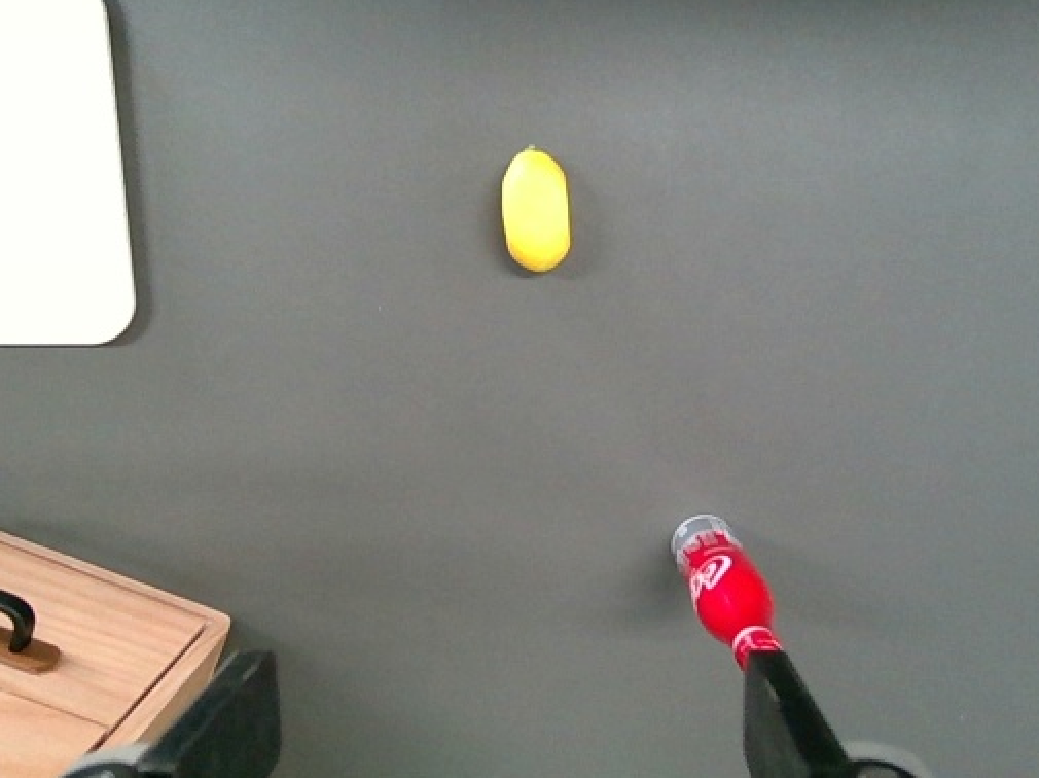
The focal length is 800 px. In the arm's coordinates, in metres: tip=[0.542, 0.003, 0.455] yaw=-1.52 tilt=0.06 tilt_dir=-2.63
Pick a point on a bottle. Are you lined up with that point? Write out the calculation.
Bottle: at (725, 593)
Going straight down, the gripper lands at: (524, 351)
Gap right in the image ≈ 0.127 m
Gap up in the image ≈ -0.147 m
Image right, in the arm's axes = (cos(yaw), sin(yaw)) = (cos(-1.52), sin(-1.52)) = (0.051, -0.999)
Image up, in the arm's axes = (-sin(yaw), cos(yaw)) = (0.999, 0.051)
Move = gap right * image right + gap up * image up = 0.127 * (0.051, -0.999) + (-0.147) * (0.999, 0.051) = (-0.140, -0.134) m
Target = tip + move = (0.542, 0.003) + (-0.140, -0.134) = (0.402, -0.131) m
Distance to move = sqrt((-0.140)^2 + (-0.134)^2) = 0.194 m
Lined up (within 0.02 m)? 0.194 >= 0.02, so no
